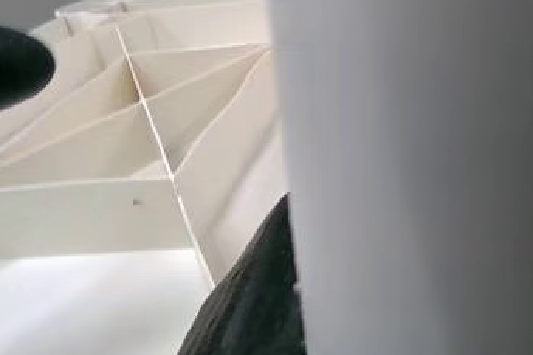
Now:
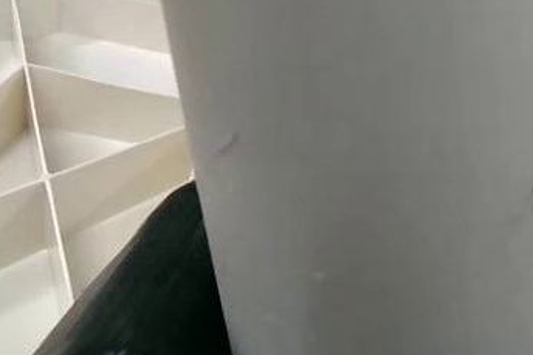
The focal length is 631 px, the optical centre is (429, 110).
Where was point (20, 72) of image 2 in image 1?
[124, 62]
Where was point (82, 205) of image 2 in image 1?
[173, 124]
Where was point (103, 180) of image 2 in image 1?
[184, 105]
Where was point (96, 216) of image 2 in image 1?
[185, 130]
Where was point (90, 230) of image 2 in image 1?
[182, 139]
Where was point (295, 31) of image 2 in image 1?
out of view
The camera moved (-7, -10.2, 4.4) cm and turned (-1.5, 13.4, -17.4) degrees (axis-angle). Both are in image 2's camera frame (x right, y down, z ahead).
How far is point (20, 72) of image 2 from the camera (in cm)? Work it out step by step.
Match in image 1: (124, 62)
Lens distortion: small
Corrected for the turn = (124, 62) rotated by (1.5, -13.4, 17.4) degrees = (-47, -91)
Parallax in y = -91 − 72 = -163 px
Pixels from centre = -91 − 110 = -201 px
Depth = (focal length × move down − pixels from centre × move ahead) ÷ parallax = (631 × (-10.2) − (-201) × 4.4) ÷ (-163) = (-6436.2 − (-884.4)) ÷ (-163) = -5551.8 ÷ (-163) = 34.1 cm
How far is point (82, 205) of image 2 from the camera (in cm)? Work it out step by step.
Match in image 1: (173, 124)
Lens distortion: small
Corrected for the turn = (173, 124) rotated by (1.5, -13.4, 17.4) degrees = (-7, -4)
Parallax in y = -4 − 205 = -209 px
Pixels from centre = -4 − 110 = -114 px
Depth = (focal length × move down − pixels from centre × move ahead) ÷ parallax = (631 × (-10.2) − (-114) × 4.4) ÷ (-209) = (-6436.2 − (-501.6)) ÷ (-209) = -5934.6 ÷ (-209) = 28.4 cm
